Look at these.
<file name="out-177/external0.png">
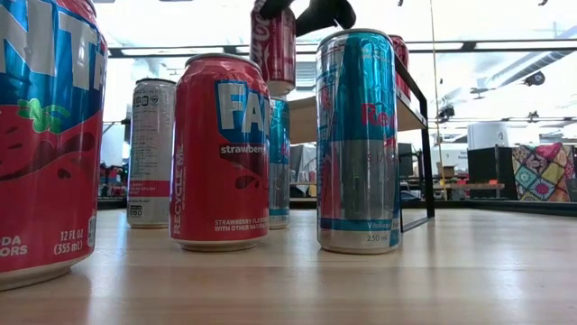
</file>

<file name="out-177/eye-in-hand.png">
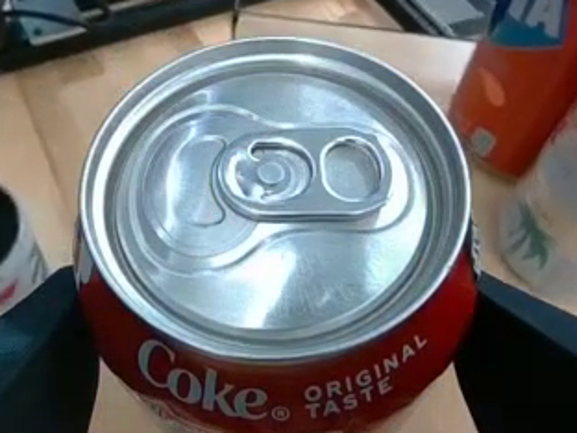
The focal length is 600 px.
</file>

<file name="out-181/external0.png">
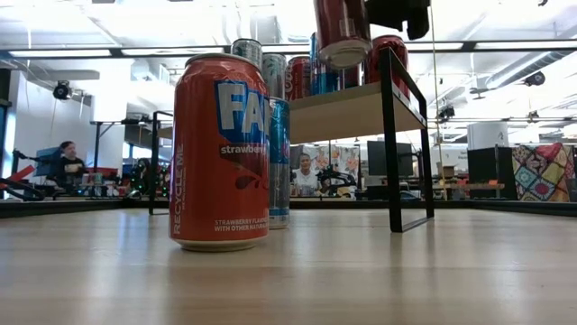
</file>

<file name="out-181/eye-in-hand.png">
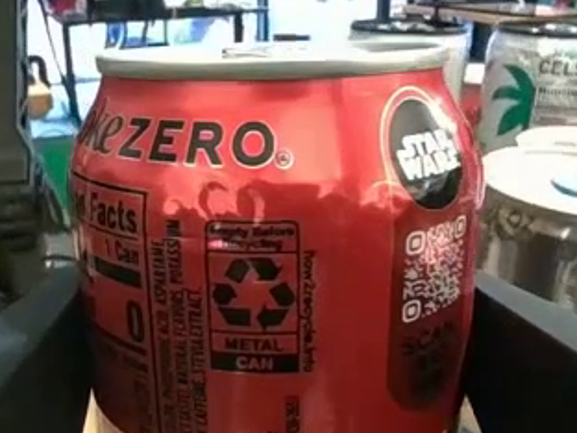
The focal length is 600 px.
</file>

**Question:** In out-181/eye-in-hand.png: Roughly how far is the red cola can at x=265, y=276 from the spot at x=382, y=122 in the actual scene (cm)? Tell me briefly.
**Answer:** Estimated: 2.3 centimeters.

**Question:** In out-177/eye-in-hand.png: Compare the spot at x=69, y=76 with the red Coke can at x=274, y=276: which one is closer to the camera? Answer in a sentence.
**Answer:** The red Coke can at x=274, y=276 is closer.

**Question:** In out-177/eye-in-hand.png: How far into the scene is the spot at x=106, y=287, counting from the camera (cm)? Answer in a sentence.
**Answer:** It's 8.0 centimeters away.

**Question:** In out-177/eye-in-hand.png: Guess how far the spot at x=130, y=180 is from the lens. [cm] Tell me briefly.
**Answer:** Somewhere near 8.6 centimeters.

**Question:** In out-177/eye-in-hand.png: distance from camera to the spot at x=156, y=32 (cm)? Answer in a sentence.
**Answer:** The spot at x=156, y=32 sits about 54.4 centimeters away.

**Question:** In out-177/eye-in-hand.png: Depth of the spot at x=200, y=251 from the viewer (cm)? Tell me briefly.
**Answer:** Close to 8.2 centimeters.

